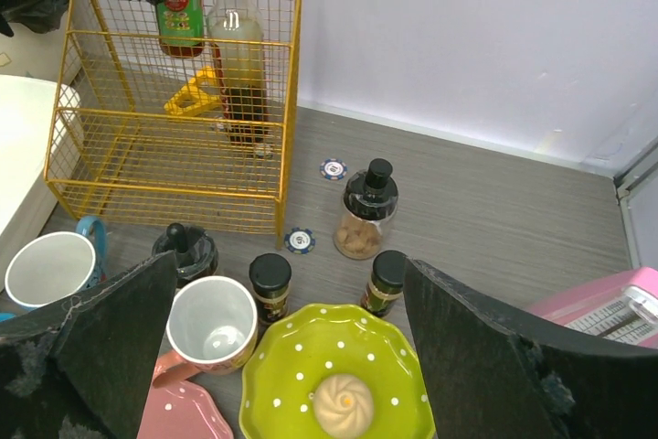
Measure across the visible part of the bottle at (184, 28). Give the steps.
Real size ≈ 4.8 cm
Edges: (158, 28), (203, 28)
Size in the image = 203 - 158 = 45 px
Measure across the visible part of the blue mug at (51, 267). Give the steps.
Real size ≈ 11.2 cm
Edges: (5, 288), (106, 243)
Size in the image = √((106 - 5)² + (288 - 243)²) = 111 px
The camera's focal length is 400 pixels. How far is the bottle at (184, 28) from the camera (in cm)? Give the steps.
Depth = focal length · real size / size in the image = 400 · 4.8 / 45 = 42.7 cm
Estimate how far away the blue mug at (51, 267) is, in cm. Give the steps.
Depth = focal length · real size / size in the image = 400 · 11.2 / 111 = 40.4 cm
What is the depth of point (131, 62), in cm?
73.6
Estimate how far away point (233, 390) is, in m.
0.416
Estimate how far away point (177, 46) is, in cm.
45.0
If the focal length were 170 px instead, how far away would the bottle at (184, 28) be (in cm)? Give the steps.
Depth = focal length · real size / size in the image = 170 · 4.8 / 45 = 18.1 cm
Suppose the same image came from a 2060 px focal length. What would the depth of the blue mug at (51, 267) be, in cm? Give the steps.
Depth = focal length · real size / size in the image = 2060 · 11.2 / 111 = 207.9 cm
